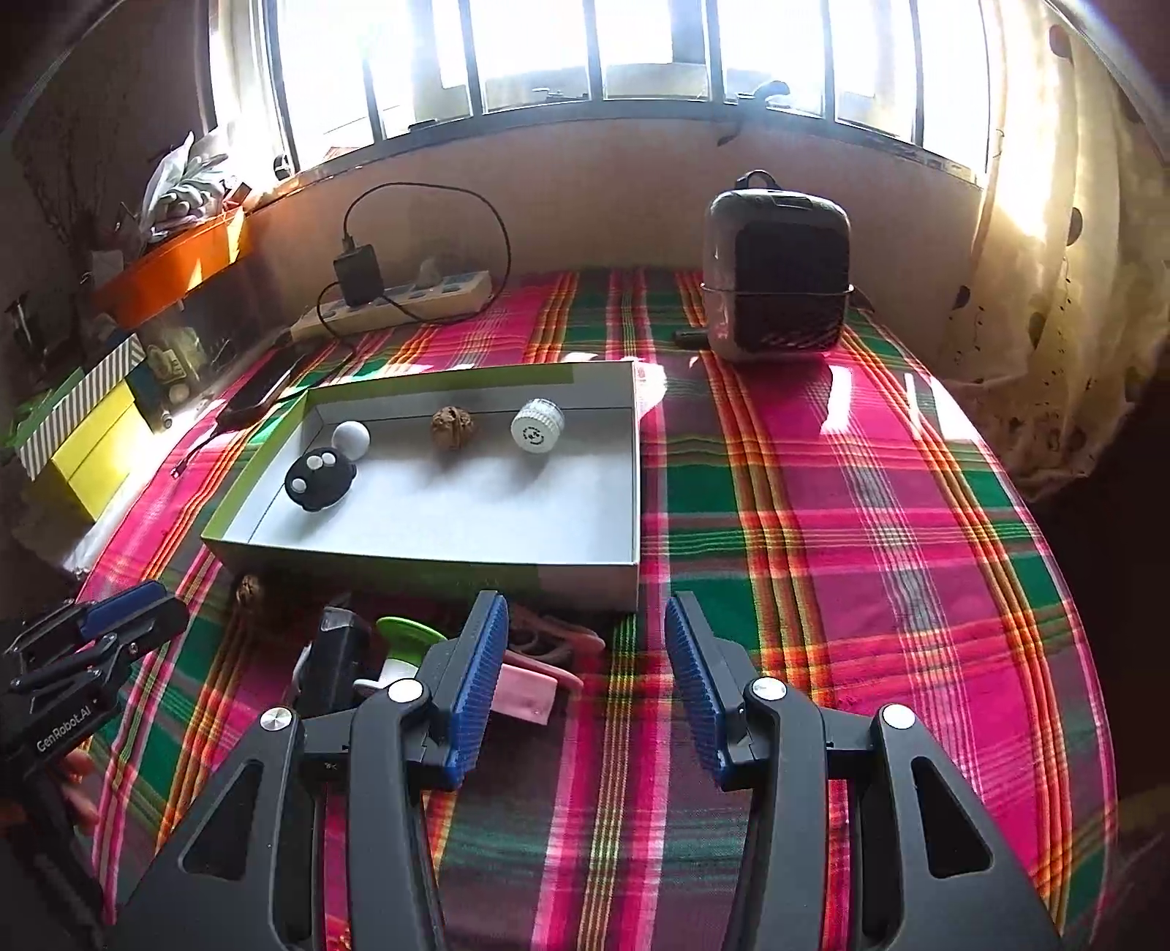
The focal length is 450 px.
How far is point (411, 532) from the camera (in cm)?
22.7
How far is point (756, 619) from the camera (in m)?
0.176
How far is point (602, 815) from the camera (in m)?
0.127
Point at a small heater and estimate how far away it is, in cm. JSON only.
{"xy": [776, 282], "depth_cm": 26.4}
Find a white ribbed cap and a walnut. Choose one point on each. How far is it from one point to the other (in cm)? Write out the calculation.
White ribbed cap: at (536, 426), depth ≈ 24.5 cm
Walnut: at (452, 429), depth ≈ 25.2 cm
Offset across the image ≈ 5.0 cm
Depth offset = 25.2 - 24.5 = 0.7 cm
Total distance = √(offset across the image² + depth offset²) = √(5.0² + 0.7²) = 5.0 cm
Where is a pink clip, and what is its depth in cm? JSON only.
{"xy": [523, 696], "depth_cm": 14.2}
